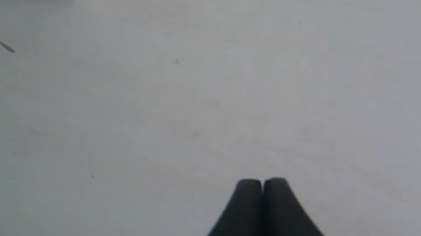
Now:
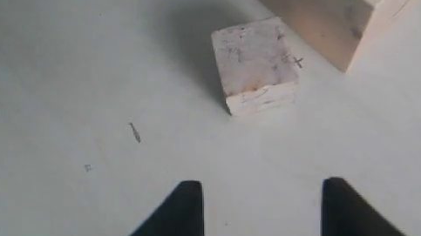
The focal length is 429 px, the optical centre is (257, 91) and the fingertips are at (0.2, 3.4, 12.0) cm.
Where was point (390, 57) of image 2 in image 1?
out of view
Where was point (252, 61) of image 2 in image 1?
out of view
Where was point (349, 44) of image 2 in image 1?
out of view
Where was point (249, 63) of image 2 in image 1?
out of view
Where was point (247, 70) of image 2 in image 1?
out of view
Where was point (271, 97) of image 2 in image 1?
out of view
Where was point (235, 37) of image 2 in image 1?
out of view
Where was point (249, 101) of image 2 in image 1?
out of view
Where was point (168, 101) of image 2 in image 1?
[15, 9]
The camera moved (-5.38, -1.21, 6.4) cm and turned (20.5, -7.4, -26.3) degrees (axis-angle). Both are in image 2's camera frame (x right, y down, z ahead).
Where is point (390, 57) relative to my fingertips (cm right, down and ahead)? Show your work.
Same point in image 1: out of view, so can't triangulate
Estimated depth ≈ 26.4 cm
Right of the camera = (x - centre x) × depth / focal length = (390 - 257) × 26.4 / 429 = 8.2 cm
Down from the camera = (y - centre y) × depth / focal length = (57 - 91) × 26.4 / 429 = -2.1 cm
Offset = (right, down, depth) - fingertips = (8.2, -2.1, 26.4) - (0.2, 3.4, 12.0) = (8.0, -5.5, 14.4) cm
Would closing now pinch that exact spot? no
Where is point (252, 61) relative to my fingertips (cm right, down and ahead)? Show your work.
Same point in image 1: out of view, so can't triangulate
Estimated depth ≈ 22.3 cm
Right of the camera = (x - centre x) × depth / focal length = (252 - 257) × 22.3 / 429 = -0.3 cm
Down from the camera = (y - centre y) × depth / focal length = (61 - 91) × 22.3 / 429 = -1.6 cm
Offset = (right, down, depth) - fingertips = (-0.3, -1.6, 22.3) - (0.2, 3.4, 12.0) = (-0.5, -5.0, 10.3) cm
Would closing now pinch that exact spot? no
